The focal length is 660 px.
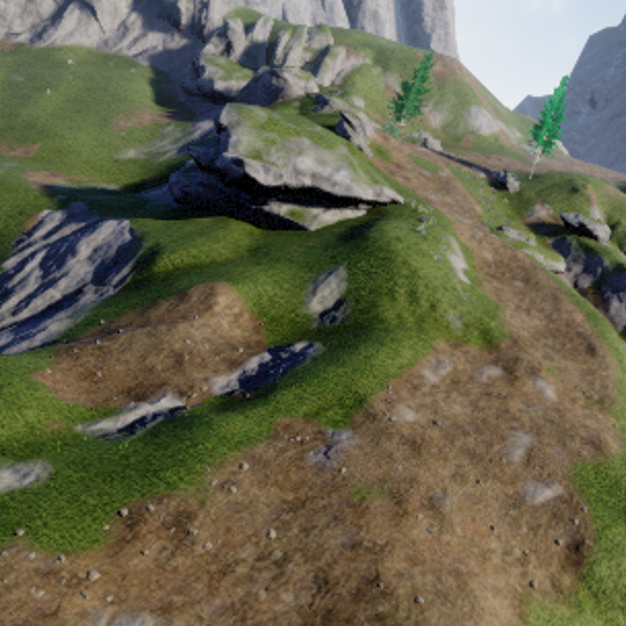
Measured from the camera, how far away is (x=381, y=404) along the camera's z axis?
27473mm

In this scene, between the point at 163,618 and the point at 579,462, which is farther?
the point at 579,462

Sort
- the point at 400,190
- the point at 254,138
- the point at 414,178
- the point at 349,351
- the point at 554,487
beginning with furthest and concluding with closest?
the point at 414,178
the point at 400,190
the point at 254,138
the point at 349,351
the point at 554,487

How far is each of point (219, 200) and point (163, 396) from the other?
2027cm

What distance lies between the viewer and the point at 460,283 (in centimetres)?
3807

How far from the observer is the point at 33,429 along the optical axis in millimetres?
25782

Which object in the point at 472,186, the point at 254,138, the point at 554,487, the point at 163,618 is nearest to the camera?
the point at 163,618

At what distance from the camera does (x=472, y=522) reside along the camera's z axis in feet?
76.2

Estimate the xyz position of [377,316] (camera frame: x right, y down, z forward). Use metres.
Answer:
(3.56, 0.04, 34.46)

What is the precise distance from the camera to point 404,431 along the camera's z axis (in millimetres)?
26420

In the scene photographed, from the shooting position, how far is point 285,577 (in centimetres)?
1990

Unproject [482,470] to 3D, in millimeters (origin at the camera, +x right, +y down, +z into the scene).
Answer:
(6655, 5958, 25432)

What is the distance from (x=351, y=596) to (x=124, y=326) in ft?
63.9

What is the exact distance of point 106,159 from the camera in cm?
6220

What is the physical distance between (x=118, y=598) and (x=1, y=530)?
4.19m

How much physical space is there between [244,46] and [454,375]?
6037cm

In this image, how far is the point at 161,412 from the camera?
27.6m

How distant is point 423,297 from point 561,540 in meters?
15.4

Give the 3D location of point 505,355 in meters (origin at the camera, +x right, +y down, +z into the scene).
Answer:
(10.12, 2.09, 33.67)

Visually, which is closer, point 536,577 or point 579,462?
point 536,577

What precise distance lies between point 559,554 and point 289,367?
44.2 ft

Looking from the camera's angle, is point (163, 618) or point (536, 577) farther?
point (536, 577)

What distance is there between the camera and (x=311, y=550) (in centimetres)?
2078
